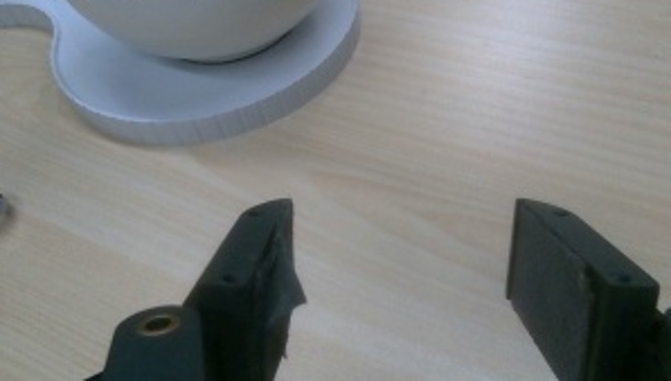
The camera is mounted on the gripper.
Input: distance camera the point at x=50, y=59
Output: The point at x=50, y=59 sits about 28.5 centimeters away.
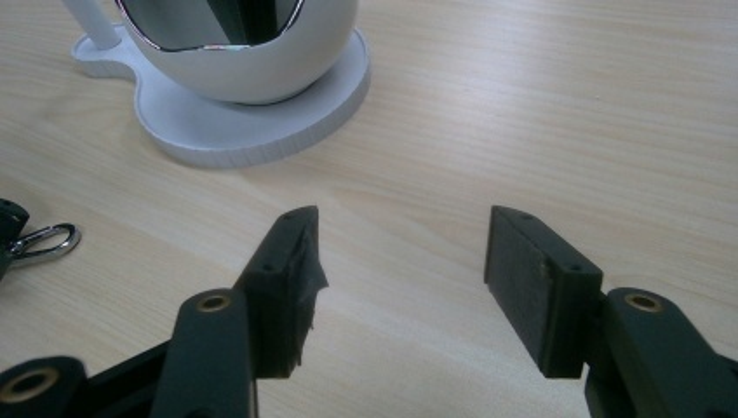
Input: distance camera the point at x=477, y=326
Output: The point at x=477, y=326 sits about 15.9 centimeters away.
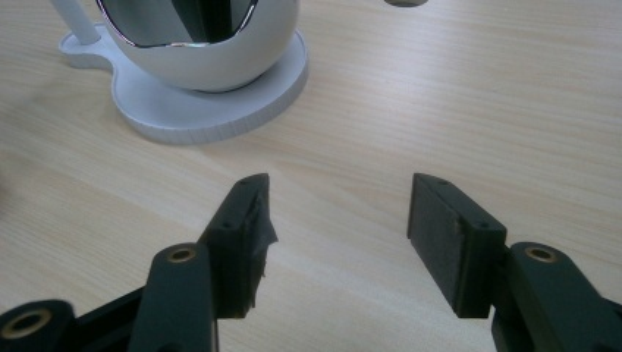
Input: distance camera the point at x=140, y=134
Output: The point at x=140, y=134 sits about 24.3 centimeters away.
